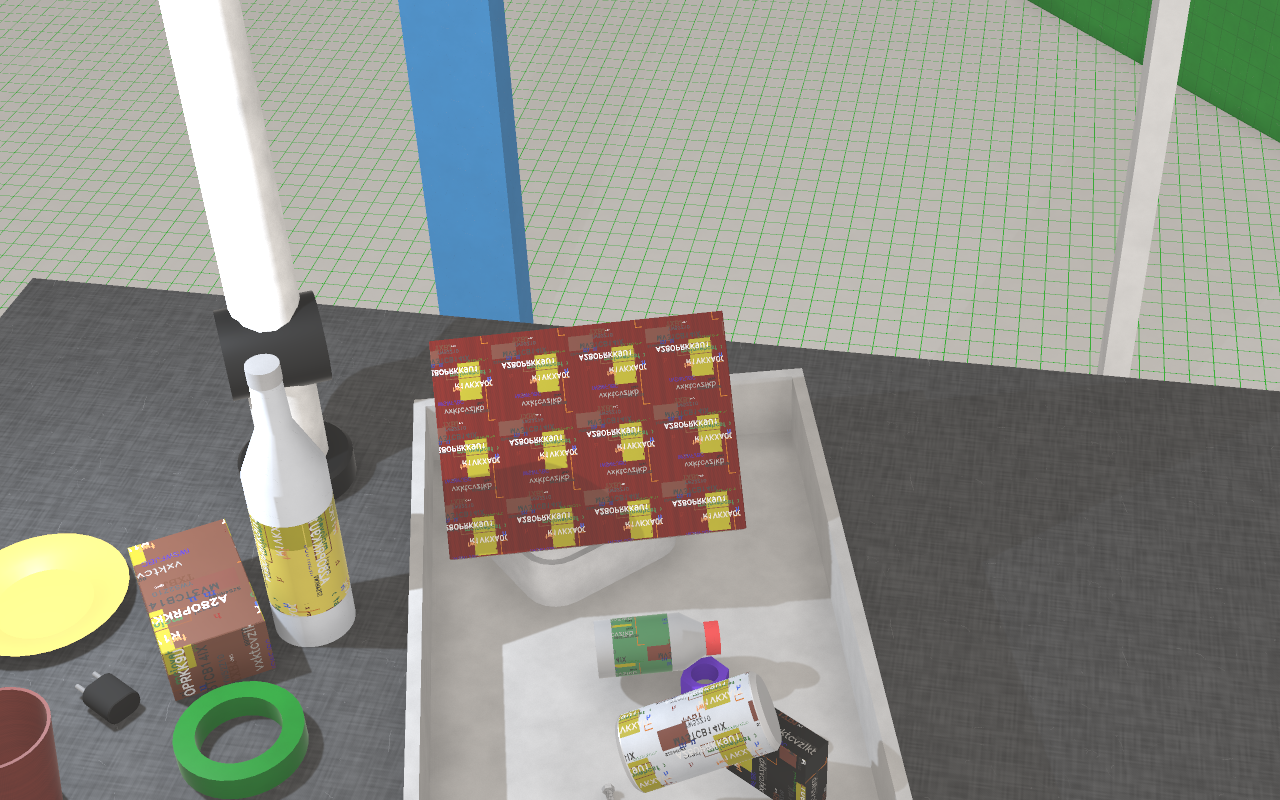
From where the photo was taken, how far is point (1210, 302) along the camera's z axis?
11.687 feet

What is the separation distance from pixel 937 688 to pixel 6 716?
2.640 feet

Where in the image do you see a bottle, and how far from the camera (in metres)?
(653, 644), 1.567 metres

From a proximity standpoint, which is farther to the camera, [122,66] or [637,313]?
[122,66]

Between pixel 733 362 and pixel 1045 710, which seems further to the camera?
pixel 733 362

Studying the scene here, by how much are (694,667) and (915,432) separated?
1.386 ft

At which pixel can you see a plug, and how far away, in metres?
(110,697), 1.596 metres

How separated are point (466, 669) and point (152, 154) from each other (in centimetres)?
285.3

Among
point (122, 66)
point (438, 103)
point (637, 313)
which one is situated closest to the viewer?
point (438, 103)

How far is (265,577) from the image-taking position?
1637 mm

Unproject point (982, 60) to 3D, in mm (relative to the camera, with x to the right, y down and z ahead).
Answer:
(837, -830, 4390)

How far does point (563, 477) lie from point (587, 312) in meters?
1.996

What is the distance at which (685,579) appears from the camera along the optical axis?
67.60 inches

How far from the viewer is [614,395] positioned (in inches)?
64.77

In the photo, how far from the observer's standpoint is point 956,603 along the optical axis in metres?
1.682

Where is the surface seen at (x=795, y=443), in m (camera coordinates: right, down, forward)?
(0.161, 0.045, 1.859)

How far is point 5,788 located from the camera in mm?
1457

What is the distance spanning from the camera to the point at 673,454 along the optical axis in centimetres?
164.0

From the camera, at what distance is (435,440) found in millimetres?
1856
